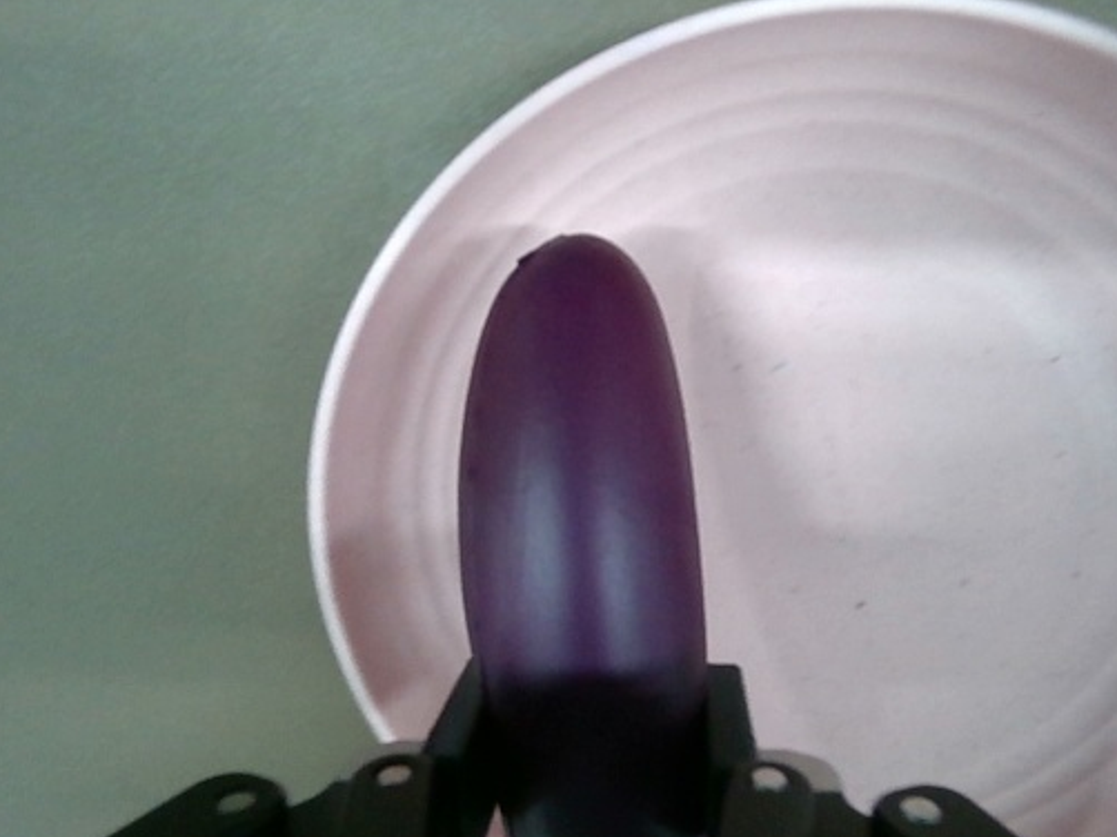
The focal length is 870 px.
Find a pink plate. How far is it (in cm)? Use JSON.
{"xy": [1013, 306], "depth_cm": 16.3}
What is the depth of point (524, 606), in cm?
12.5
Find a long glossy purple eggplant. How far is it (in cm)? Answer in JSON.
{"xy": [584, 595], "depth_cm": 12.3}
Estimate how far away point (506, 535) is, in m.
0.13
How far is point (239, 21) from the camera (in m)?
0.16
